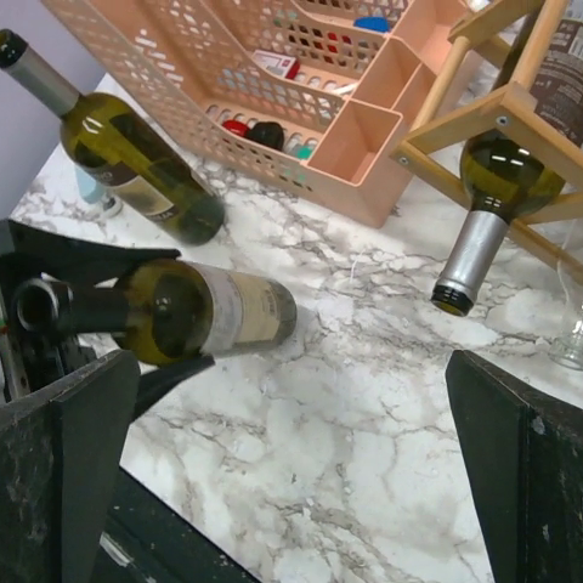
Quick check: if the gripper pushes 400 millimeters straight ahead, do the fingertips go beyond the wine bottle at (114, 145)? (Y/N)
Y.
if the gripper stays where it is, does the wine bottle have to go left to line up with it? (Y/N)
N.
